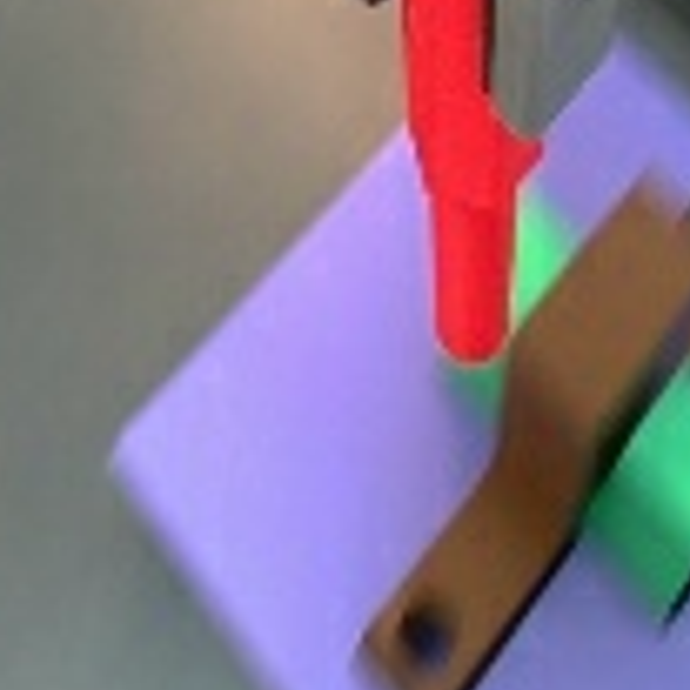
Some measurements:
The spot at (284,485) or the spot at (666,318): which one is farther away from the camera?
spot at (284,485)
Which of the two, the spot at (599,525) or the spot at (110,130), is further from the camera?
spot at (110,130)
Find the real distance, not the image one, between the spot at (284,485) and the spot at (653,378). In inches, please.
5.0
